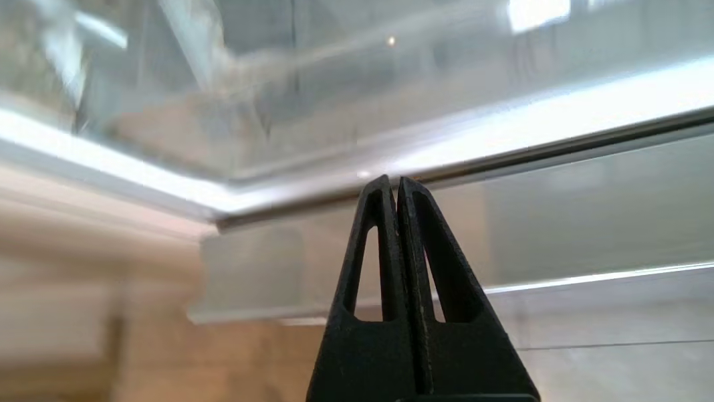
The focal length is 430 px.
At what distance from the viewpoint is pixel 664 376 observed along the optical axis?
778mm

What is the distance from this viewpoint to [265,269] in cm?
25.9

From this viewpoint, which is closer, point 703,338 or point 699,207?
point 699,207

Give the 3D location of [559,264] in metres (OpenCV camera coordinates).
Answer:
(0.092, 0.029, 0.195)

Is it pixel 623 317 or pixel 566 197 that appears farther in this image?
pixel 623 317

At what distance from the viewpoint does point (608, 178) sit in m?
0.192

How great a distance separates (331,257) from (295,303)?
33 mm

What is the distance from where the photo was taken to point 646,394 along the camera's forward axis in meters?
0.785

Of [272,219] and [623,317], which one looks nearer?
[272,219]

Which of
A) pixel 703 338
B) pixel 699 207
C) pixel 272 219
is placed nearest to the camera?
pixel 699 207

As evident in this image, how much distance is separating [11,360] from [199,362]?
0.447m

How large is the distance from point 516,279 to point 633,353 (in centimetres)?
79.4

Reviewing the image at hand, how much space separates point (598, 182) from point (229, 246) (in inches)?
8.28

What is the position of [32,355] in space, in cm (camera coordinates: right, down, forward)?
(-84.6, 40.3, 111.2)

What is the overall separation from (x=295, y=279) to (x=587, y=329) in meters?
0.803

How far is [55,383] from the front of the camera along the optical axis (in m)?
1.155

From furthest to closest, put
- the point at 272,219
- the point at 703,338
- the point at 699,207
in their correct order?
the point at 703,338, the point at 272,219, the point at 699,207

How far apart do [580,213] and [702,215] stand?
45mm

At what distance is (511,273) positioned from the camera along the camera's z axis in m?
0.201

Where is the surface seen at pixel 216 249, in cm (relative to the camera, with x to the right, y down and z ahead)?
(-9.1, 3.1, 27.9)

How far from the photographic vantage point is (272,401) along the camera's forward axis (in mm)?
1112

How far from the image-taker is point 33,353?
1.112 m

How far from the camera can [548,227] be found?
0.199m
